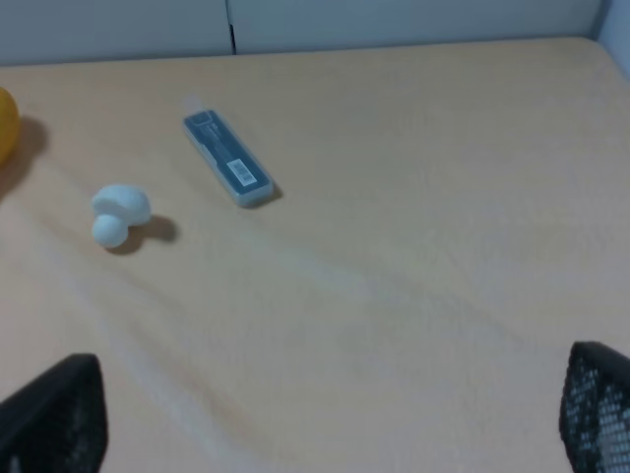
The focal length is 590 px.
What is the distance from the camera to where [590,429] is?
0.338 ft

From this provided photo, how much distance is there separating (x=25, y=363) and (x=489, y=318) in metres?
0.318

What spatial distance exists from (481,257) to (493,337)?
6.9cm

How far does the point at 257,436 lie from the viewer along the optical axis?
0.364 metres

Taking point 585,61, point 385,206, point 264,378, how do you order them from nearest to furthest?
point 264,378, point 385,206, point 585,61

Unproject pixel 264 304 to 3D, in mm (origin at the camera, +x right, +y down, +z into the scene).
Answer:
(-35, 46, 426)

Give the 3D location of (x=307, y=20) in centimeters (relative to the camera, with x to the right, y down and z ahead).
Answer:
(-0.6, -22.6, 61.4)

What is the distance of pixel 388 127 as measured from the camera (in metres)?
0.546

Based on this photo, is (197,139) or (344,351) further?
(197,139)

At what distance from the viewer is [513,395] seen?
1.237 ft

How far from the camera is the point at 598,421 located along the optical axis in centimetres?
10.1

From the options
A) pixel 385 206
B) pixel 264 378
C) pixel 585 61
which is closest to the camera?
pixel 264 378

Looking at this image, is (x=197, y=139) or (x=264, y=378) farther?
(x=197, y=139)

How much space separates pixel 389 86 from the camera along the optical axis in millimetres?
584

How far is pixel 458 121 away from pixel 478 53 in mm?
110

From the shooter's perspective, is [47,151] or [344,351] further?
[47,151]

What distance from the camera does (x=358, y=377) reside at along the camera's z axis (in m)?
0.387

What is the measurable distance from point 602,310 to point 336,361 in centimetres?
19.0

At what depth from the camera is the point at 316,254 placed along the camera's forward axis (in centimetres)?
45.4

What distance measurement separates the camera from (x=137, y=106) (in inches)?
22.68

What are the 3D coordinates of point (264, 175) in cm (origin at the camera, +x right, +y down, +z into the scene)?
(-4.0, -5.2, 48.5)

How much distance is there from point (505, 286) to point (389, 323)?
0.091 m

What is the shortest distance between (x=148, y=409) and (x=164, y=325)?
0.199 feet
